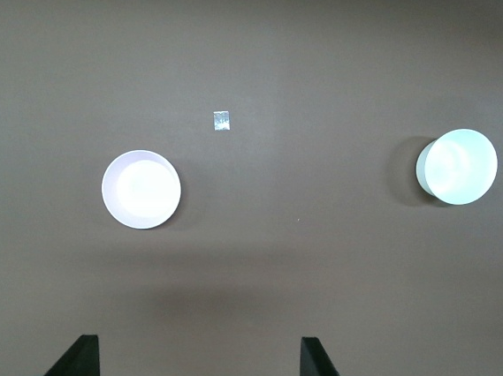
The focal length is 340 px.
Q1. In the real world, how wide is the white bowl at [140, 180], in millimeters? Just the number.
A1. 123

